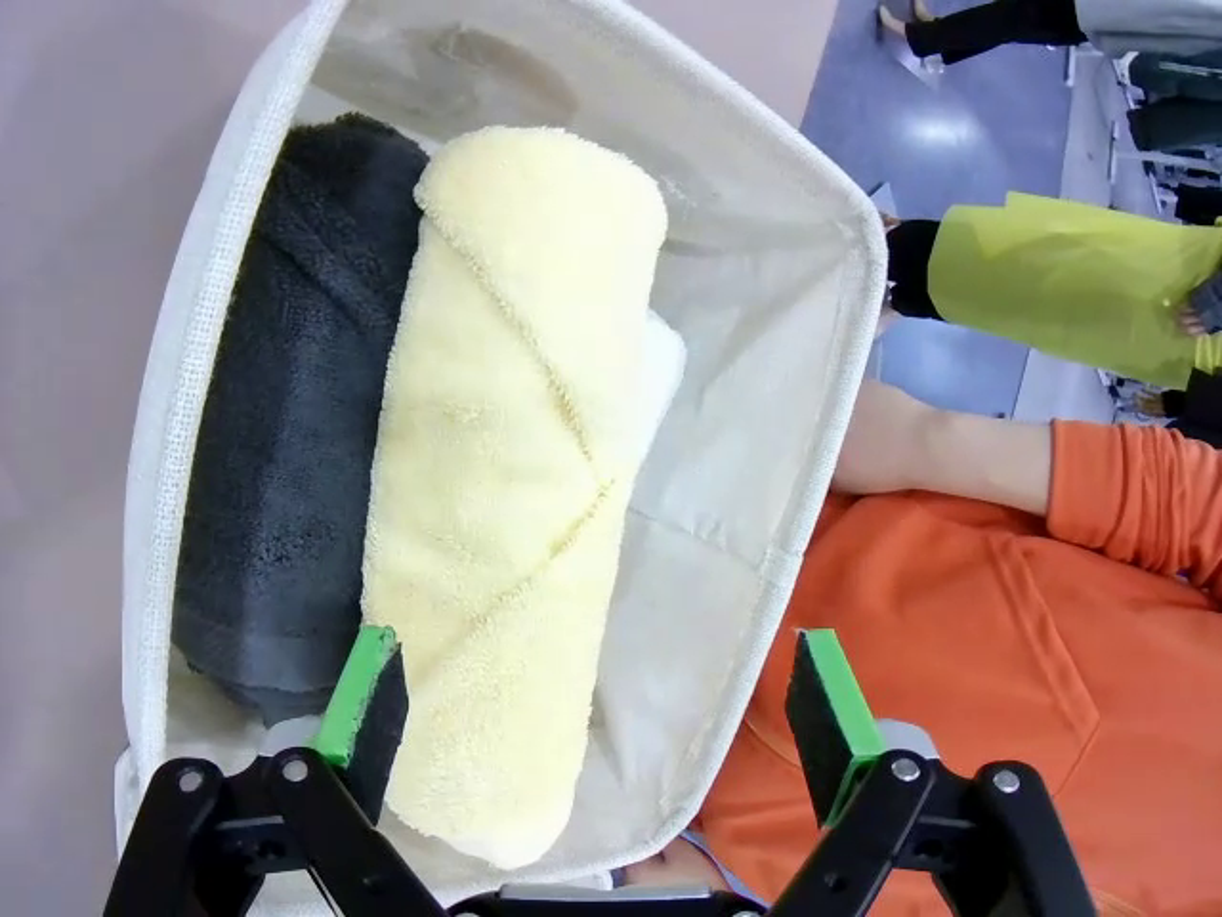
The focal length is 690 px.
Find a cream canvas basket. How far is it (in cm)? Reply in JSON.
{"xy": [770, 272], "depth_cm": 27.3}
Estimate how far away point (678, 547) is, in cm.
30.6
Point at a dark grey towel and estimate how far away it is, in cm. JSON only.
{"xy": [277, 505], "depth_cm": 19.6}
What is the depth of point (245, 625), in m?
0.20
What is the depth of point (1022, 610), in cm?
42.5
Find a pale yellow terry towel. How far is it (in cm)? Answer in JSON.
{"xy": [506, 459], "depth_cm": 18.4}
